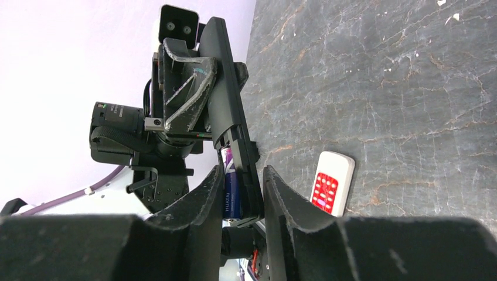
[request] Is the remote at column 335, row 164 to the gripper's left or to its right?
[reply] right
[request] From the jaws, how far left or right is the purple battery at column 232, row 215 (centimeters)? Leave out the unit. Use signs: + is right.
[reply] -0.6
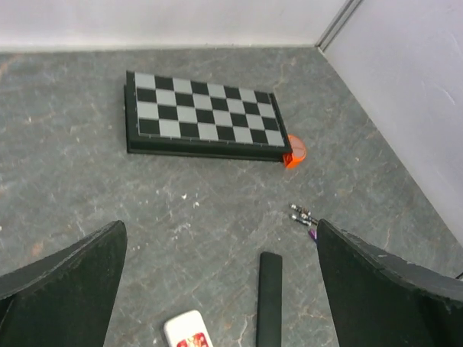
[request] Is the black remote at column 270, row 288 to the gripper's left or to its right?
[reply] right
